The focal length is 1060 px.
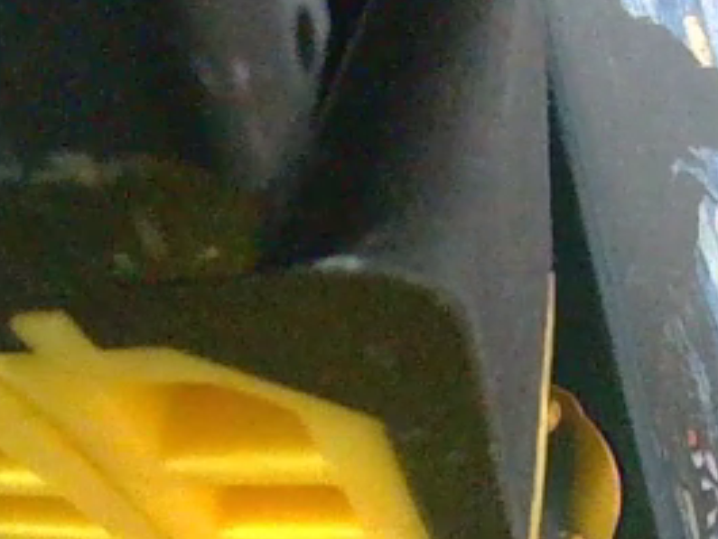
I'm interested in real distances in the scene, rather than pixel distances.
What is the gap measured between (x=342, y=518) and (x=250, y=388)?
0.056ft

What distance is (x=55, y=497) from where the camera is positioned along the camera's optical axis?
0.067 metres

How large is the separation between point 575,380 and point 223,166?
0.090 metres

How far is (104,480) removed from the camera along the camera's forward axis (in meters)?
0.063

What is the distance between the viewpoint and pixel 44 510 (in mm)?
71

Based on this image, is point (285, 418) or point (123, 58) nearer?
point (123, 58)

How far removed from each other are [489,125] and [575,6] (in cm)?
8.8

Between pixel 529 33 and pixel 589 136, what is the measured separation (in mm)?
59

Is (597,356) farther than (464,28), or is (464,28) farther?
(597,356)

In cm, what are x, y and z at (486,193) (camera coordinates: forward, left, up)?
(5.3, -0.6, 0.4)

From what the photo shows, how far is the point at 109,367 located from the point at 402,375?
0.014m

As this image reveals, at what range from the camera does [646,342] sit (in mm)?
127

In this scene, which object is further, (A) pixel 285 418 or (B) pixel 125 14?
(A) pixel 285 418

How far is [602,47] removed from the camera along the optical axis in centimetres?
14.4

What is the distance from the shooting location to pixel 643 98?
5.99 inches

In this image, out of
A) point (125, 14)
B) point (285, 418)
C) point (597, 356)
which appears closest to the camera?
point (125, 14)

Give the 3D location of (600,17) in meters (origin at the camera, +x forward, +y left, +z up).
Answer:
(0.146, -0.031, 0.032)

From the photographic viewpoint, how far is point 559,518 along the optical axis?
12.2 centimetres

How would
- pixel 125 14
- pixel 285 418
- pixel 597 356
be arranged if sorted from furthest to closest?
pixel 597 356, pixel 285 418, pixel 125 14

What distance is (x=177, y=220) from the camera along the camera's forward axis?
41mm

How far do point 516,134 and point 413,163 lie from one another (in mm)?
15

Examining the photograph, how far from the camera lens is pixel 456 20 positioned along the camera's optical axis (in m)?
0.064

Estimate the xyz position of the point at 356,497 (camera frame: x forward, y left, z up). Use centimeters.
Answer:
(6.0, 0.0, -1.3)
